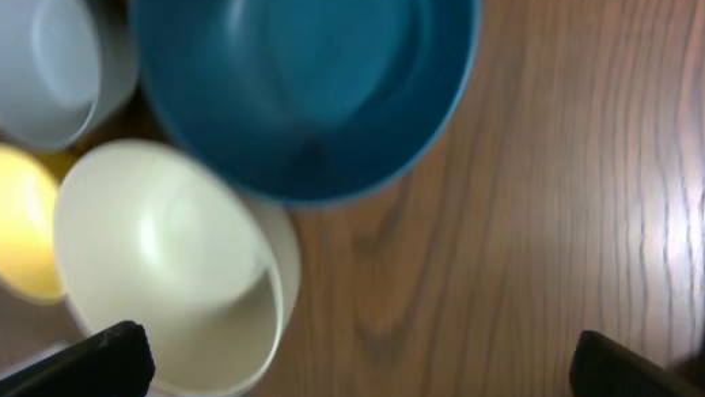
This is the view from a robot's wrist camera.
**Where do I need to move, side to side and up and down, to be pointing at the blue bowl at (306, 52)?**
29 millimetres to the left, 44 millimetres up.

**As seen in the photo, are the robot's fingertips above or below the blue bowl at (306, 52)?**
Below.

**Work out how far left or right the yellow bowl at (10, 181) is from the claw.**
277 millimetres to the left.

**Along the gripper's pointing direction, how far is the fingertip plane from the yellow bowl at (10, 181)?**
250 millimetres.

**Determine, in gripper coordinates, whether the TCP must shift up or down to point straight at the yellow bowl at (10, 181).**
Down.

